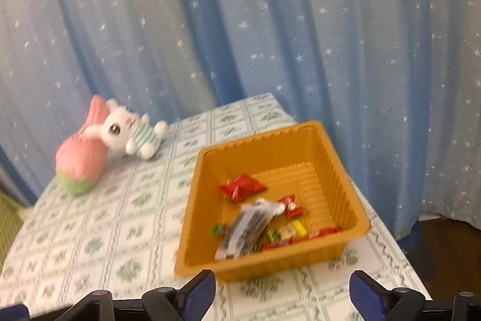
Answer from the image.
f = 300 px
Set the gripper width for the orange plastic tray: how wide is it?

21.1 cm

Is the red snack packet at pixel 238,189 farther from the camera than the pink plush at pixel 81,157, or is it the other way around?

the pink plush

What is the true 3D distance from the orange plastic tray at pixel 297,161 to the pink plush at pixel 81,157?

49.1 cm

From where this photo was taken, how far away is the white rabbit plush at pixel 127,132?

60.9 cm

